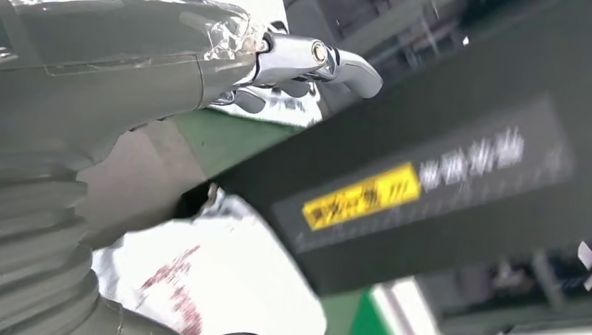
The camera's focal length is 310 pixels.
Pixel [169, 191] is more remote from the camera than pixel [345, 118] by 0.067 m.
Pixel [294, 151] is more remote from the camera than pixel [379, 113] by 0.033 m.
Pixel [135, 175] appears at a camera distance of 0.245 m.
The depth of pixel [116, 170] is 0.234 m.
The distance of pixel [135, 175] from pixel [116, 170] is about 0.014 m.
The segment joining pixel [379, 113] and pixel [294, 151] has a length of 0.066 m.
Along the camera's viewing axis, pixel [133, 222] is 0.229 m out.
